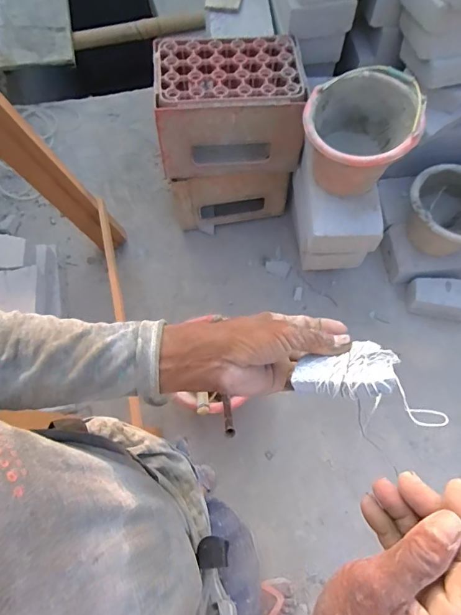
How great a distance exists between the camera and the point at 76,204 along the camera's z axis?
53.03 inches

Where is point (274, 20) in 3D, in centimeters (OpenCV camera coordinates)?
(14.2, -92.9, 137.8)

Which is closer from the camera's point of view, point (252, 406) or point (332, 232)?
point (332, 232)

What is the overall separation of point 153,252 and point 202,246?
0.194 metres

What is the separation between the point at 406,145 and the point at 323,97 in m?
0.246

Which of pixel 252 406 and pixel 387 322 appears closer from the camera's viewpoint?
pixel 252 406

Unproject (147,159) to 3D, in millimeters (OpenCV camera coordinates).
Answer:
(-360, -641, 1850)

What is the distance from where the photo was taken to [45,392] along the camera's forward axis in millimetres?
362

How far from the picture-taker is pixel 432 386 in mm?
1520

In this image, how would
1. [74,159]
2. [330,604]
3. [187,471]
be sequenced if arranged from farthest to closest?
[74,159] → [187,471] → [330,604]

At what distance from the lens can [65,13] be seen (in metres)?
2.275

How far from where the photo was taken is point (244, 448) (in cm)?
139.5

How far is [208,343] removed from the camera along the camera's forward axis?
1.170ft

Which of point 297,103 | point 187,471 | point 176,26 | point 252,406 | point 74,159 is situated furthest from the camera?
point 176,26

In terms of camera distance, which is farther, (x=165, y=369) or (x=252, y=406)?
(x=252, y=406)

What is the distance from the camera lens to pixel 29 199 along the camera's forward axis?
1.767 metres

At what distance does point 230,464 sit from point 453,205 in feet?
3.805

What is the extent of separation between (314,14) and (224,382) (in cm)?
136.0

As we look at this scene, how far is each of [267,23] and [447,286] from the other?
107.3 centimetres

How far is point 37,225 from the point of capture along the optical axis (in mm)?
1708

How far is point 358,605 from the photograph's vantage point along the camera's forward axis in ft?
0.723

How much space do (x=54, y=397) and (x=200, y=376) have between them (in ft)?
0.421

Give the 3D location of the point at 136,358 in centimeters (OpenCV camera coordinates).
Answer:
(-8.0, 4.3, 36.1)
